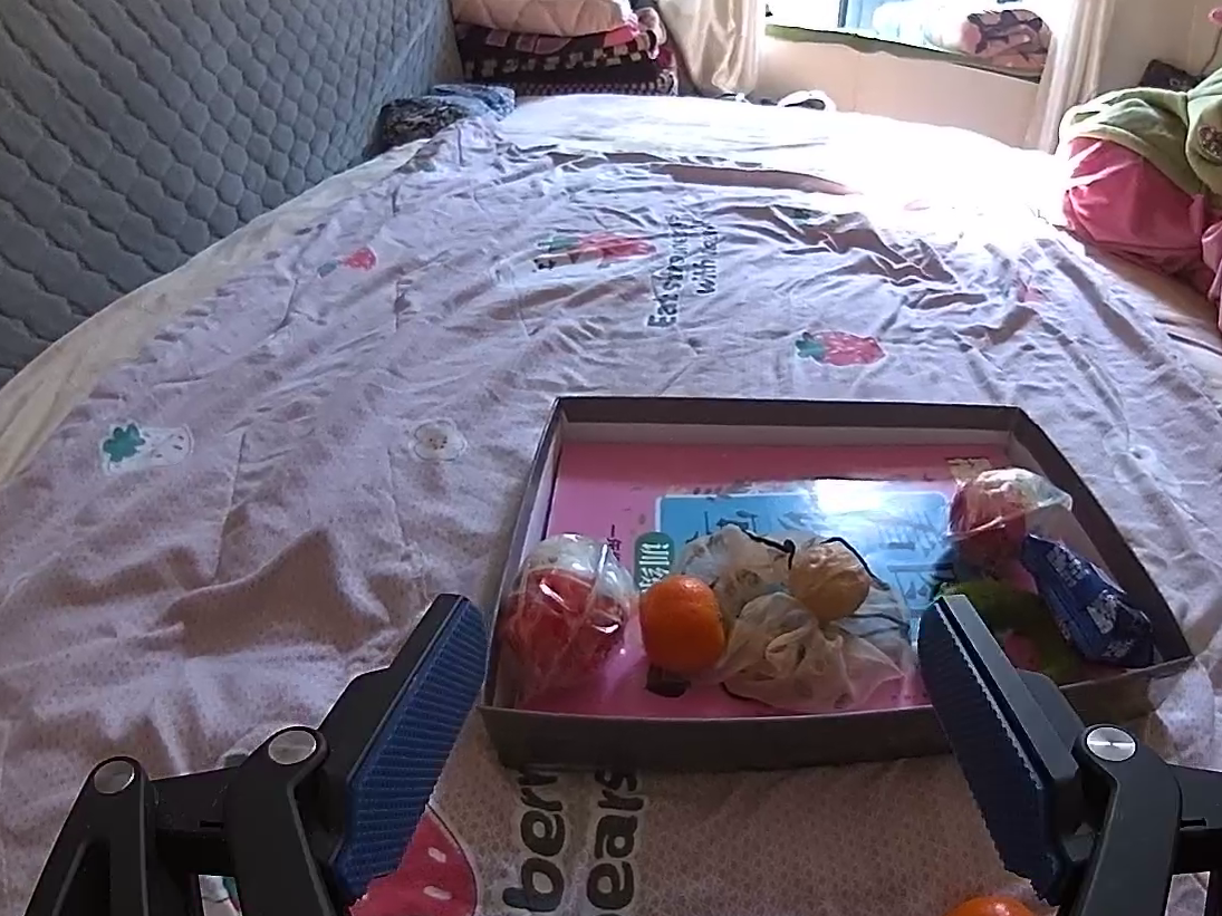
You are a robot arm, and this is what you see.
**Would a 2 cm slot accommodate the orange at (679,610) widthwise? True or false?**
False

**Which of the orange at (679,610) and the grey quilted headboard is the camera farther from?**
The grey quilted headboard

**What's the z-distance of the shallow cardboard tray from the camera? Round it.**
23 cm

